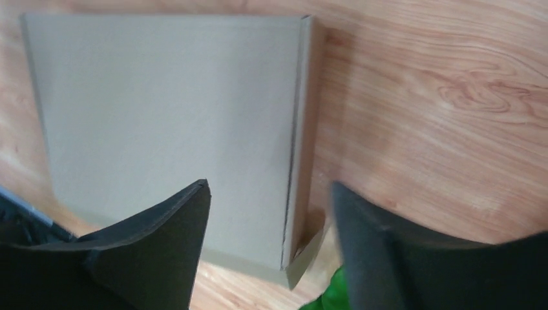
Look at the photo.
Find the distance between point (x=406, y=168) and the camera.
Approximately 224 millimeters.
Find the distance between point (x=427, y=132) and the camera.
Approximately 212 millimeters.
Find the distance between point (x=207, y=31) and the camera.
Approximately 188 millimeters.
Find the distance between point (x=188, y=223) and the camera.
Approximately 110 millimeters.
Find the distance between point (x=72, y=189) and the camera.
Approximately 279 millimeters.
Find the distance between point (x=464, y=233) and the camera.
Approximately 222 millimeters.
